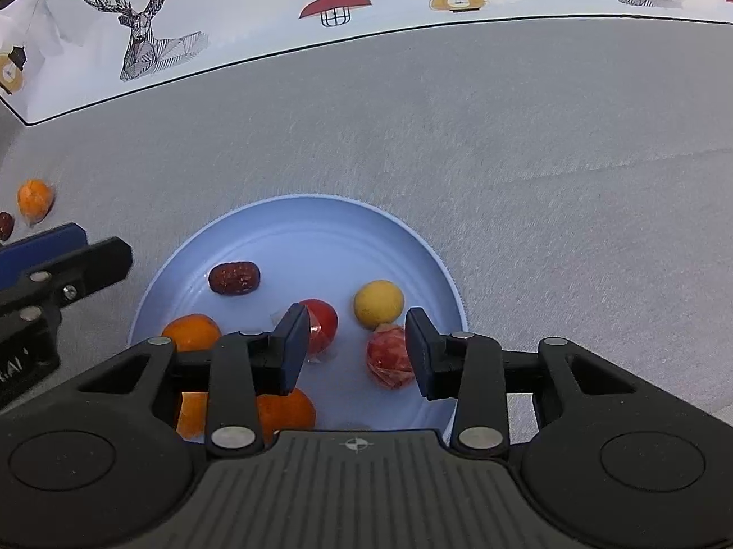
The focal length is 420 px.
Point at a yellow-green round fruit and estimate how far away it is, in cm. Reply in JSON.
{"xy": [378, 303], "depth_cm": 22.0}
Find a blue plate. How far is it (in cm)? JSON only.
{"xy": [319, 247], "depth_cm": 26.2}
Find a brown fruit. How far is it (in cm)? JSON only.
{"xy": [235, 278], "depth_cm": 24.9}
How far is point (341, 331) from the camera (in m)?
0.232
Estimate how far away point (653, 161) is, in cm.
26.1
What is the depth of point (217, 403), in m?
0.067
